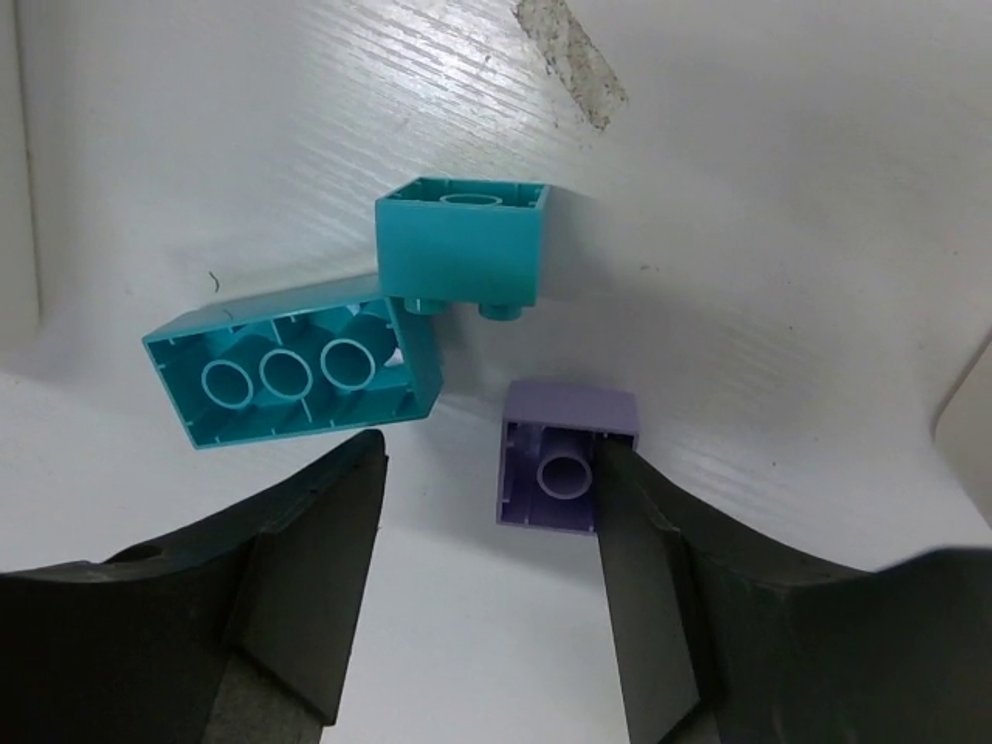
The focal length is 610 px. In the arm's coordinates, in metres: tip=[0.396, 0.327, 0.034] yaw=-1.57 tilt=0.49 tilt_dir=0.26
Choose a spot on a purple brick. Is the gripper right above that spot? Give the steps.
Purple brick: at (552, 419)
Going straight down, the gripper lands at: (496, 414)
Error right in the image ≈ 0.016 m
Error up in the image ≈ 0.010 m
Image right, in the arm's axes = (cos(yaw), sin(yaw)) = (cos(-1.57), sin(-1.57)) = (0.001, -1.000)
Image up, in the arm's axes = (-sin(yaw), cos(yaw)) = (1.000, 0.001)
Move = error right × image right + error up × image up = 0.016 × (0.001, -1.000) + 0.010 × (1.000, 0.001) = (0.010, -0.016) m
Goal = tip + move = (0.396, 0.327) + (0.010, -0.016) = (0.406, 0.311) m
Length of the move = √(0.010² + (-0.016)²) = 0.019 m
Lined up (within 0.02 m)? 0.019 < 0.02, so yes
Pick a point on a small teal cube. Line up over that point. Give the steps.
Small teal cube: at (459, 241)
Going straight down, the gripper lands at: (496, 414)
Error right in the image ≈ -0.002 m
Error up in the image ≈ 0.053 m
Image right, in the arm's axes = (cos(yaw), sin(yaw)) = (cos(-1.57), sin(-1.57)) = (0.001, -1.000)
Image up, in the arm's axes = (-sin(yaw), cos(yaw)) = (1.000, 0.001)
Move = error right × image right + error up × image up = -0.002 × (0.001, -1.000) + 0.053 × (1.000, 0.001) = (0.053, 0.002) m
Goal = tip + move = (0.396, 0.327) + (0.053, 0.002) = (0.449, 0.329) m
Length of the move = √(0.053² + 0.002²) = 0.053 m
Lined up already (within 0.02 m)? 0.053 ≥ 0.02, so no
